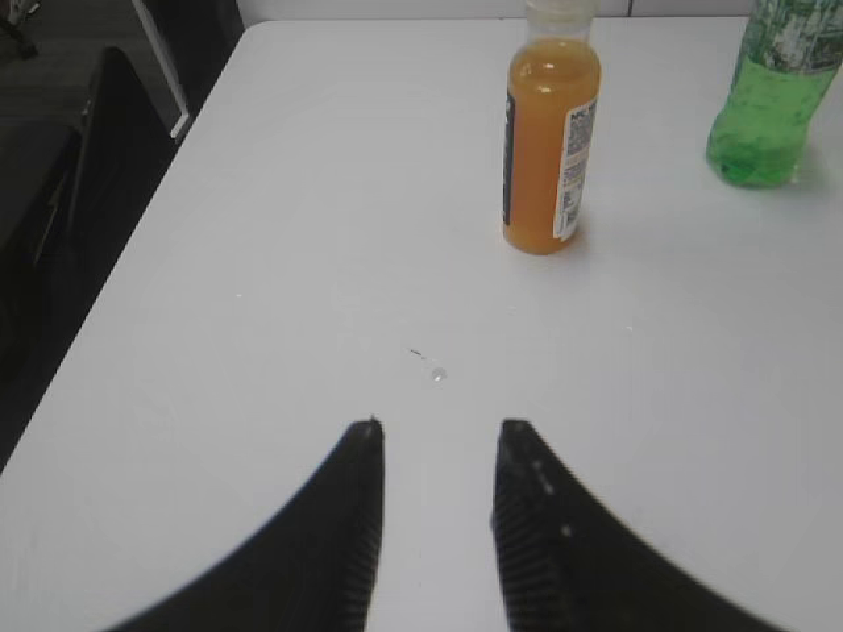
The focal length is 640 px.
Operator: In the wrist camera image, what side-to-side and up-down translation aligns the tool tip with the orange juice bottle seen at 555,71?
A) 0.06 m left / 0.06 m down
B) 0.06 m left / 0.06 m up
C) 0.06 m right / 0.06 m up
D) 0.06 m right / 0.06 m down
Robot: C
Operator: If the gripper moves 0.1 m in the direction it points, is it still short of the green bottle seen at 792,49, or not?
A) No
B) Yes
Robot: B
Operator: How far up or down in the gripper frame must the TCP shift to be aligned with the green bottle seen at 792,49?
A) 0.07 m down
B) 0.07 m up
Robot: B
Operator: How far must you still advance to be level with the orange juice bottle seen at 555,71?
A) 0.26 m
B) 0.08 m
C) 0.04 m
D) 0.14 m
Robot: A
Operator: quick check: the green bottle seen at 792,49 left or right of the tool tip
A) right
B) left
Robot: A
